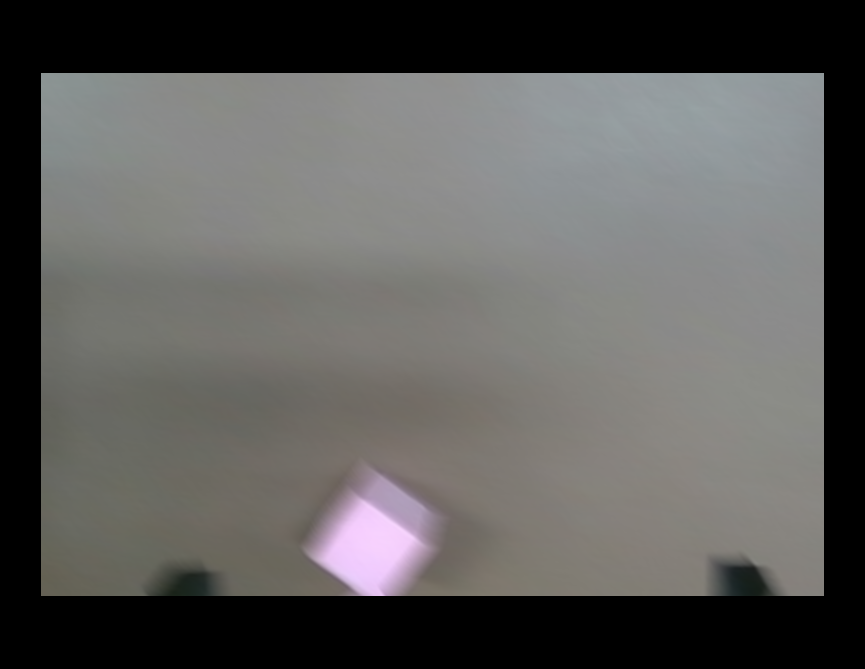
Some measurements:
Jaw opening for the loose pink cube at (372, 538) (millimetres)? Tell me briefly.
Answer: 66 mm or so.
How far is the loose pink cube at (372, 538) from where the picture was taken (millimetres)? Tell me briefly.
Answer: Looks like 607 mm.
